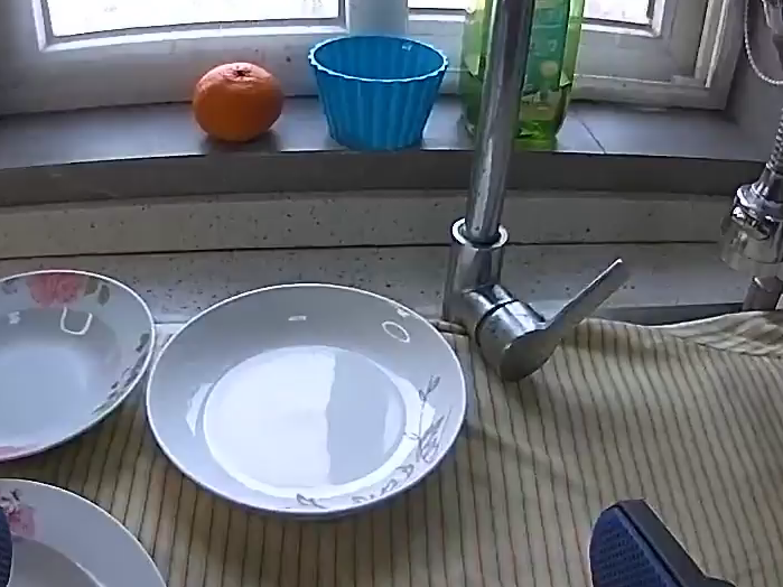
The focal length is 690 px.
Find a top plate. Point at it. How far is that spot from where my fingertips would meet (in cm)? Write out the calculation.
Where the fingertips would meet: at (304, 492), depth: about 12.9 cm
Top plate: at (297, 400), depth: about 41.2 cm
Ahead = object depth - fingertip depth = 41.2 - 12.9 = 28.3 cm
Right of the fingertips: about -0.2 cm
Down from the fingertips: about 2.3 cm
Distance = sqrt(ahead^2 + right^2 + down^2) = sqrt(28.3^2 + (-0.2)^2 + 2.3^2) = 28.4 cm
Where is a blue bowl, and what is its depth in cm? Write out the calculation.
Position in the image: (384, 101)
Edges: (318, 92), (438, 92)
Apparent span = 438 - 318 = 120 px
Actual span: about 9.4 cm
Distance from the camera = focal length * actual span / apparent span = 690 * 9.4 / 120 = 54.0 cm
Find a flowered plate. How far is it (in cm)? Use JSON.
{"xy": [29, 360], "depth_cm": 44.4}
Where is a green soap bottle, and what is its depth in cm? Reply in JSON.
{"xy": [559, 16], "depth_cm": 48.5}
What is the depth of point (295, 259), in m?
0.583
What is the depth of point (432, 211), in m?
0.572
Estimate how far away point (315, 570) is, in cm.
32.6
